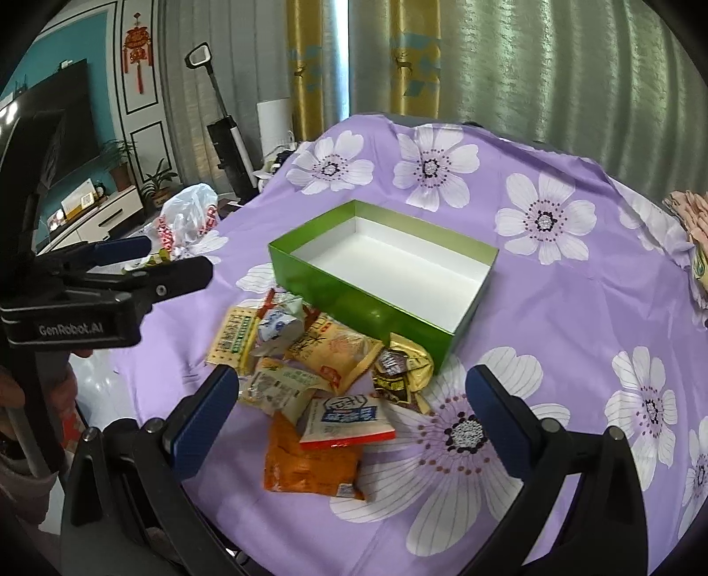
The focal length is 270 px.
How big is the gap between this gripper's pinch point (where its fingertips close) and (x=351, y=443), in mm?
94

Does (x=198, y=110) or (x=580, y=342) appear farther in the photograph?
(x=198, y=110)

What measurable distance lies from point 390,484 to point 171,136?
8.857 ft

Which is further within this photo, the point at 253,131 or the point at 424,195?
the point at 253,131

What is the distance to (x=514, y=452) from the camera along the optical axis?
63mm

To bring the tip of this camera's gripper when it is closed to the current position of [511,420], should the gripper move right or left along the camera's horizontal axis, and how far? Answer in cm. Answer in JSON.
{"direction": "right", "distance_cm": 4.8}

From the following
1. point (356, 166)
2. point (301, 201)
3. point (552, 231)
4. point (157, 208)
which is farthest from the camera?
point (157, 208)

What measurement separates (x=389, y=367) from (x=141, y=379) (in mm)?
326

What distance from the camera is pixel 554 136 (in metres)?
0.666

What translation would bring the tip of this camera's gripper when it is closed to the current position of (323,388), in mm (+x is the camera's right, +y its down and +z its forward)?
(-34, 65, 136)

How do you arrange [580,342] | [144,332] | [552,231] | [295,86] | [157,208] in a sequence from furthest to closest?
[157,208]
[295,86]
[552,231]
[144,332]
[580,342]

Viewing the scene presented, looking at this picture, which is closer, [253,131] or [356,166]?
[356,166]

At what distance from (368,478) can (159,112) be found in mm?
2717

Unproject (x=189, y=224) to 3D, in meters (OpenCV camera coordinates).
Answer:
(-0.569, -0.221, 0.785)

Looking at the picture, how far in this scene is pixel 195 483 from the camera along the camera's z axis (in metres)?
0.181

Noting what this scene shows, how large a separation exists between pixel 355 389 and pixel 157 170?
2.543 m

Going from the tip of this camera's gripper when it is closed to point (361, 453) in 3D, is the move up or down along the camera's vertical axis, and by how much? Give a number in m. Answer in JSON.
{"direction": "down", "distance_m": 0.116}

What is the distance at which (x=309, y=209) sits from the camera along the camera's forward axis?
0.591 m

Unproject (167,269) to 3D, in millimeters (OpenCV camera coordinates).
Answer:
(-90, -10, 107)

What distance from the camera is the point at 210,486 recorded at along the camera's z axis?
7.15 inches

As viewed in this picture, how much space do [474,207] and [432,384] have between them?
1.498 ft

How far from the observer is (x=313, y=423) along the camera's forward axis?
0.204 meters

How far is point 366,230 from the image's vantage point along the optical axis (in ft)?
1.636

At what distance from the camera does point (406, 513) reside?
0.172 meters

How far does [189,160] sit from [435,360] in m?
2.439

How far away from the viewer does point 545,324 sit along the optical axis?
321 mm

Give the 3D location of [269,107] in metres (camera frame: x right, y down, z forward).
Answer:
(-0.391, -0.825, 0.987)
